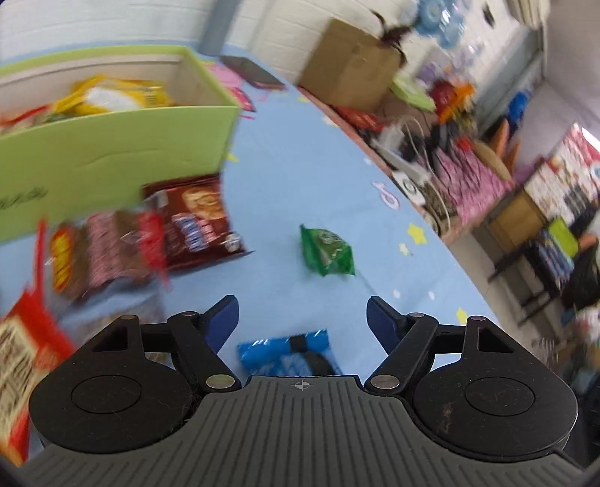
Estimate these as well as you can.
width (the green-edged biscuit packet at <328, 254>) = 4.3 centimetres
